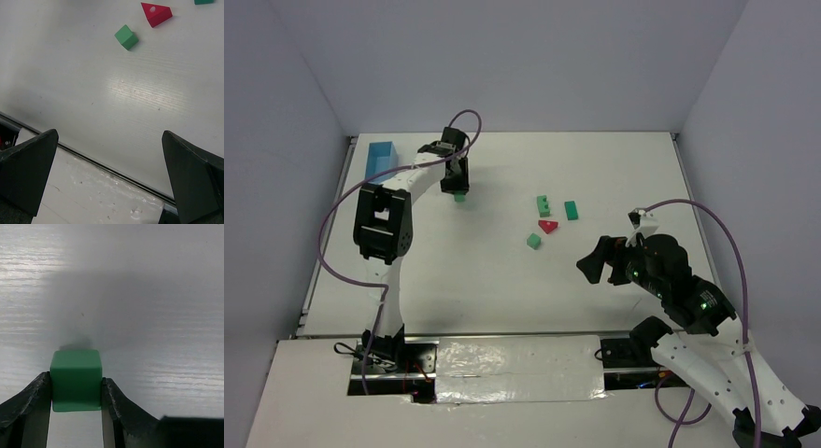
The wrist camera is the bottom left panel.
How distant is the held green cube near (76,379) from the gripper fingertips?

0.008m

